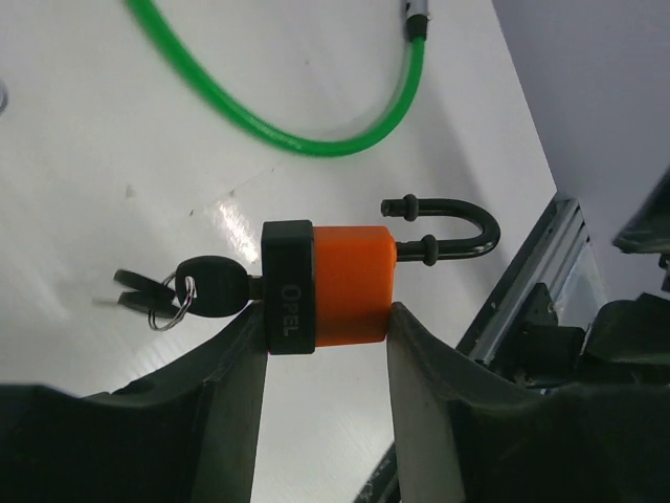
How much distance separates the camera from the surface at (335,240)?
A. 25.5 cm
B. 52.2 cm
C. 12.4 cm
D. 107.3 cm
C. 12.4 cm
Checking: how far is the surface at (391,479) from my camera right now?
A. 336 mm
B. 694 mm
A. 336 mm
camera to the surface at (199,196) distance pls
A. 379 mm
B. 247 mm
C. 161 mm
B. 247 mm
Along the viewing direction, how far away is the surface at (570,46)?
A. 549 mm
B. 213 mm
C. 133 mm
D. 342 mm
A. 549 mm
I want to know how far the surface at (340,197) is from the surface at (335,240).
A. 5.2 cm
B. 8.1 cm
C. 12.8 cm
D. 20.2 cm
D. 20.2 cm
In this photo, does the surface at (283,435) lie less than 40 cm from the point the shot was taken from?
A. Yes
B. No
A. Yes
